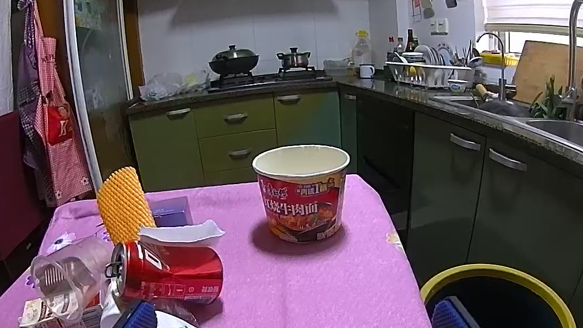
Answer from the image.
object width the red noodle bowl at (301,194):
11 cm
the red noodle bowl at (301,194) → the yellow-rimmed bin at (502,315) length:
36 cm
